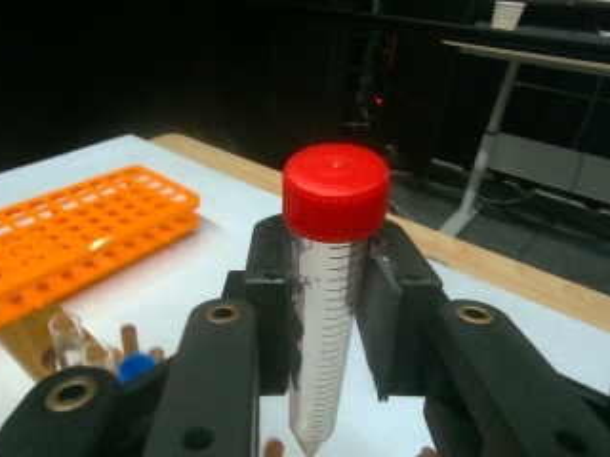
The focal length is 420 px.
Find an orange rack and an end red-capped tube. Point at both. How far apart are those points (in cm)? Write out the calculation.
Orange rack: pixel (12, 259), depth ≈ 35.0 cm
End red-capped tube: pixel (336, 183), depth ≈ 6.7 cm
Difference in the image plane ≈ 24.1 cm
Depth difference = 35.0 - 6.7 = 28.3 cm
Straight-line distance = sqrt(difference in the image plane^2 + depth difference^2) = sqrt(24.1^2 + 28.3^2) = 37.2 cm
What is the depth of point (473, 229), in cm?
169.5
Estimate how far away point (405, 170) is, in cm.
213.8
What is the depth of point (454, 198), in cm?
194.6
